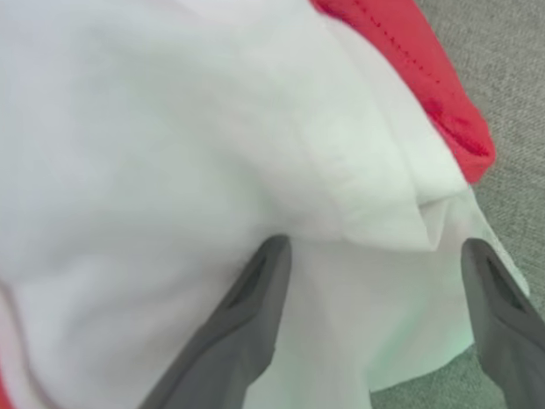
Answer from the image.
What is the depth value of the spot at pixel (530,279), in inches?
Somewhere near 4 inches.

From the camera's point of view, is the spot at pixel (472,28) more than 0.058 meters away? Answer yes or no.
Yes.

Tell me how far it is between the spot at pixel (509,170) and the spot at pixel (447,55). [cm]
Roughly 4 centimeters in a straight line.

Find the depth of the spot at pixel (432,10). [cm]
I'd estimate 11 centimeters.

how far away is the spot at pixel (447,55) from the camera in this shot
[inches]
Somewhere near 4 inches.

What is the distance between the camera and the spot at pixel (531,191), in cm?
That's 11 centimeters.

